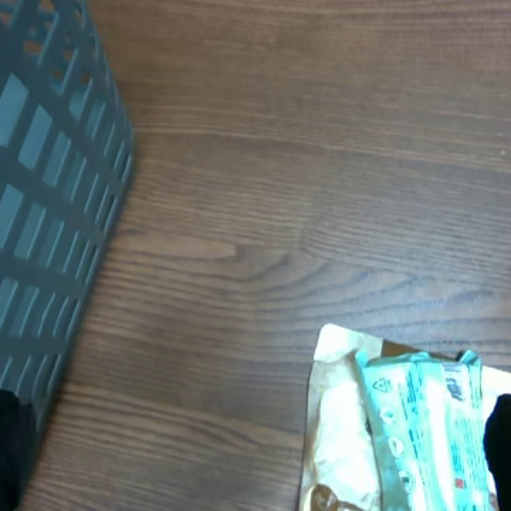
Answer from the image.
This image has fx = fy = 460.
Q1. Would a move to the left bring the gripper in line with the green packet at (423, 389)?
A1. No.

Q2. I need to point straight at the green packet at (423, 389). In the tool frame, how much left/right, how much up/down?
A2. Right by 0.11m, then down by 0.13m.

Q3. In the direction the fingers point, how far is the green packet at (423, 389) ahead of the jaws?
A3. Around 0.15m.

